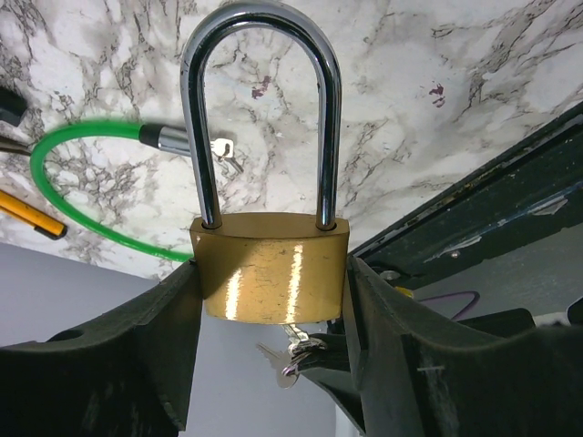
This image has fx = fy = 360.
Between point <202, 137> and point <128, 229>, the one more in the foreground is point <202, 137>.
The Euclidean distance from point <128, 229> to point <460, 252> measures 17.9 in.
Looking through the camera, point <66, 161> is about 15.1 in away.
The camera is separated from point <471, 107> by 10.6 in.
